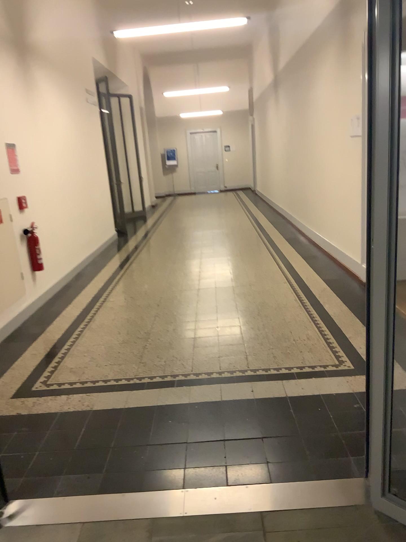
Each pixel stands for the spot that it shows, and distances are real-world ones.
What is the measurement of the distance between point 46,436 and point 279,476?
1.33 meters

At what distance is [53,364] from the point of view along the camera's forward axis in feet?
11.4

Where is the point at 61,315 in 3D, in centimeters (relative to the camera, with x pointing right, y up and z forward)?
(-145, -52, 463)

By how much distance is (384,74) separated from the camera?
1.46 meters

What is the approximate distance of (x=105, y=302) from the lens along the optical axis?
486cm

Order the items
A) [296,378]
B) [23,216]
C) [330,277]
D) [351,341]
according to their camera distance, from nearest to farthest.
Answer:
[296,378] < [351,341] < [23,216] < [330,277]

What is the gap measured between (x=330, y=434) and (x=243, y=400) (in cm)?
60

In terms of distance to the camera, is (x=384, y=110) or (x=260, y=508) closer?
(x=384, y=110)

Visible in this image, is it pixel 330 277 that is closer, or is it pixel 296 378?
pixel 296 378

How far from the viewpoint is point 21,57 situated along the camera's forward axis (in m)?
4.77

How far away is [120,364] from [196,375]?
2.06ft

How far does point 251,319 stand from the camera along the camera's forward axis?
4094 millimetres

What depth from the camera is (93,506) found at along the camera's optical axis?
1987mm

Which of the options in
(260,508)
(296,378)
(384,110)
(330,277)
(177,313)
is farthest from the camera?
(330,277)

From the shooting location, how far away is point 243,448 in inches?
90.9

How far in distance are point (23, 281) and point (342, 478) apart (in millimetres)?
3654

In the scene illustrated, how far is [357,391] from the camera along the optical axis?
274 centimetres

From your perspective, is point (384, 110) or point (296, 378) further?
point (296, 378)

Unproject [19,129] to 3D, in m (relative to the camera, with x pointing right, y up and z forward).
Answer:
(-1.91, 1.42, 4.70)

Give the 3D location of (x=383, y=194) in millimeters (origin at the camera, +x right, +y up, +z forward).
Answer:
(634, 246, 1579)

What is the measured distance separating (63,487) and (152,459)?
0.44 metres

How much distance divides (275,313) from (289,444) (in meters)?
1.98

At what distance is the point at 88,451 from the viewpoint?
2395 mm
